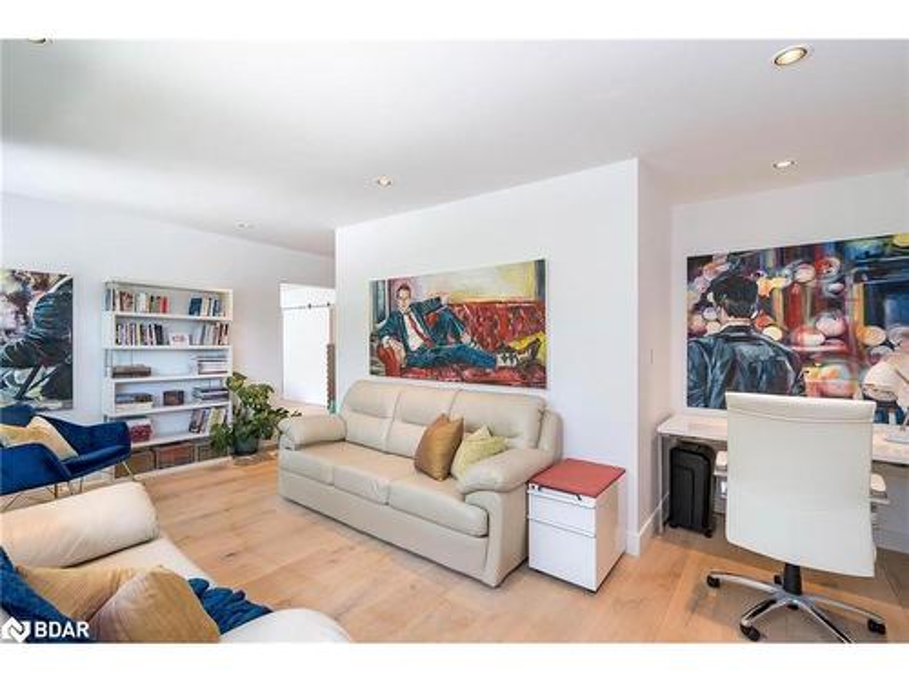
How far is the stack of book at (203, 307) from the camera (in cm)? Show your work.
Edge pixels: (188, 306), (223, 307)
Real size ≈ 35.6 cm
Size in the image = √((223 - 188)² + (307 - 306)²) = 35 px
Focal length ≈ 410 px
Distance = focal length · real size / size in the image = 410 · 35.6 / 35 = 417.0 cm
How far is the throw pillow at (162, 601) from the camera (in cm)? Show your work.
Edge pixels: (89, 627), (218, 627)
Real size ≈ 30.8 cm
Size in the image = 218 - 89 = 129 px
Distance = focal length · real size / size in the image = 410 · 30.8 / 129 = 97.9 cm
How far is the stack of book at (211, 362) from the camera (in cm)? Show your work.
Edge pixels: (195, 362), (231, 362)
Real size ≈ 36.4 cm
Size in the image = 231 - 195 = 36 px
Distance = focal length · real size / size in the image = 410 · 36.4 / 36 = 414.6 cm
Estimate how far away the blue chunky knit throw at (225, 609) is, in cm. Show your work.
Edge pixels: (190, 578), (225, 634)
Real size ≈ 20.8 cm
Size in the image = √((225 - 190)² + (634 - 578)²) = 66 px
Distance = focal length · real size / size in the image = 410 · 20.8 / 66 = 129.2 cm
